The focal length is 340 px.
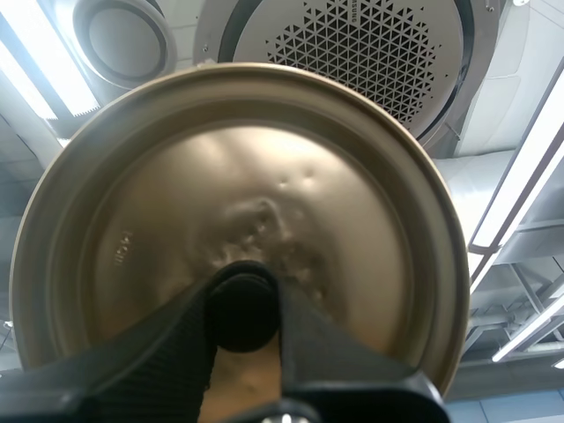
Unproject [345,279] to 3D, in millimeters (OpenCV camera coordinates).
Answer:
(23, 28, 138)

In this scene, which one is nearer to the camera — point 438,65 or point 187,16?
point 438,65

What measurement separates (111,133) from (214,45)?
972 millimetres

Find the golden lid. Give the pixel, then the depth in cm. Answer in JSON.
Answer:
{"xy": [352, 238], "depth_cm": 13.7}

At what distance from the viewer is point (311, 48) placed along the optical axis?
970mm

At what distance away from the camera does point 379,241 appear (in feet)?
0.452

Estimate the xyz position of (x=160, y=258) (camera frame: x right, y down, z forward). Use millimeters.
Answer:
(-50, 19, 133)

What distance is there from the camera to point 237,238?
0.135 m

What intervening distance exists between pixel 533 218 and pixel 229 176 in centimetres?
198.0

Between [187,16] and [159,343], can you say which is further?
[187,16]

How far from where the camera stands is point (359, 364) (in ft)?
0.204

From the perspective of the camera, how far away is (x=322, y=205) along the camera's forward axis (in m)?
0.137

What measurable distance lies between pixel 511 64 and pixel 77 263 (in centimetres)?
148.6

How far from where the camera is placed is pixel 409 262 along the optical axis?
0.452 feet

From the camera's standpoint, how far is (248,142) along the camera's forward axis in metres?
0.134

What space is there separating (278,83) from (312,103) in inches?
0.58

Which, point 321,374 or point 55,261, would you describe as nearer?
point 321,374

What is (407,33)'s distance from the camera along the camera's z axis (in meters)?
0.934
